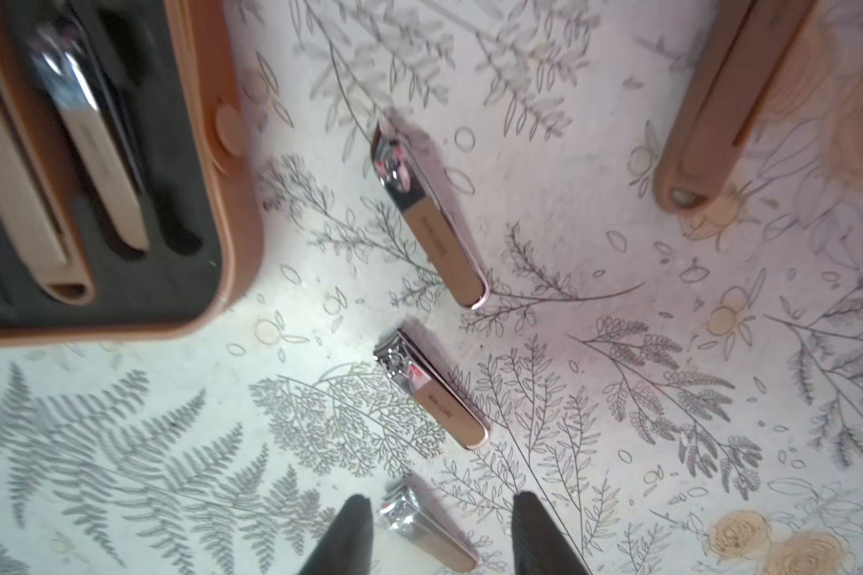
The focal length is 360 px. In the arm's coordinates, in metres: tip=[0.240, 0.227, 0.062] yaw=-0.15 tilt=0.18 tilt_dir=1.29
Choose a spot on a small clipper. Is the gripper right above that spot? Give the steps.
Small clipper: pixel (411, 372)
Where the gripper would land: (439, 426)
Offset right in the image ≈ -0.010 m
Offset up in the image ≈ 0.023 m
Image right, in the arm's axes = (cos(yaw), sin(yaw)) = (cos(-0.15), sin(-0.15)) = (0.989, -0.149)
Image up, in the arm's axes = (-sin(yaw), cos(yaw)) = (0.149, 0.989)
Move = offset right * image right + offset up * image up = -0.010 * (0.989, -0.149) + 0.023 * (0.149, 0.989) = (-0.006, 0.024) m
Target = tip + move = (0.240, 0.227) + (-0.006, 0.024) = (0.234, 0.251) m
Length of the move = sqrt((-0.006)^2 + 0.024^2) = 0.025 m
Lined up (within 0.02 m)? 0.025 >= 0.02, so no
